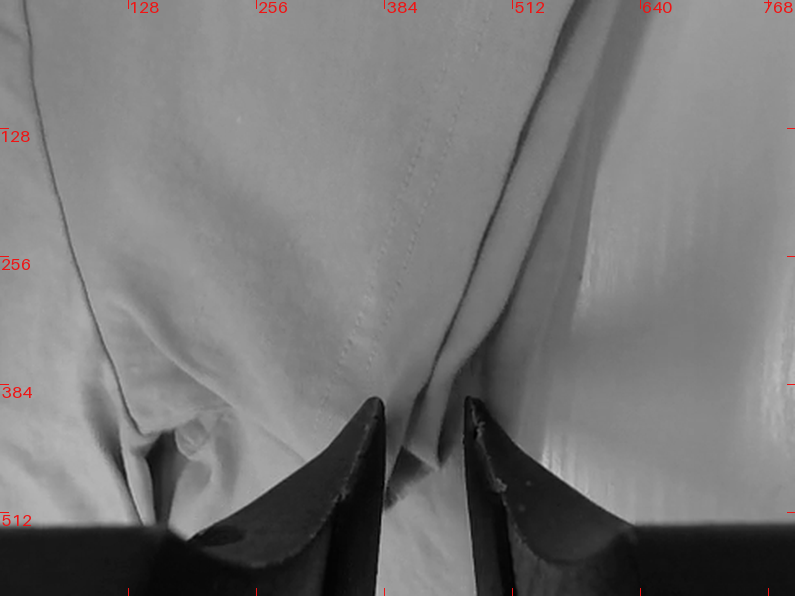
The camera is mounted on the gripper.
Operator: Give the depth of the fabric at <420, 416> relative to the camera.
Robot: ~15.3 cm
